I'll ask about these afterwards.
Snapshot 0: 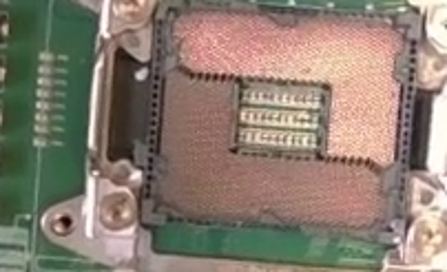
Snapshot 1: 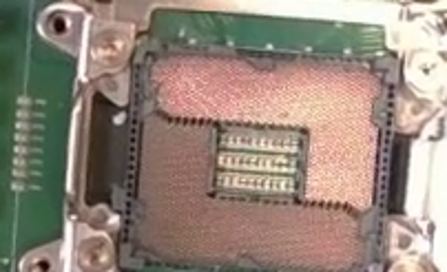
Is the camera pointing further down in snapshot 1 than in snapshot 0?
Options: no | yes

no

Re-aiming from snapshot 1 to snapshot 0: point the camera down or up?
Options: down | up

down

